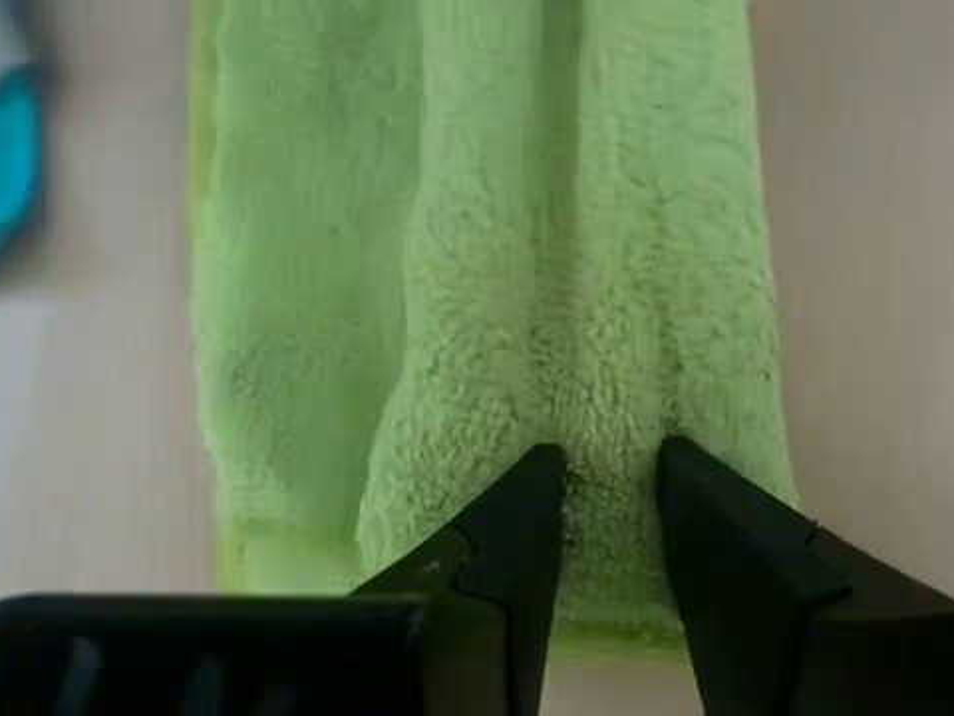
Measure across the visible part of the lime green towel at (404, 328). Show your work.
Physical size ≈ 10.6 cm
Opposite edges: (195, 328), (776, 328)
Size in the image = 776 − 195 = 581 px
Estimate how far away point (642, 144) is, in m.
0.108
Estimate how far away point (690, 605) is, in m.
0.089
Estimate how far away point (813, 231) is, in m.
0.106
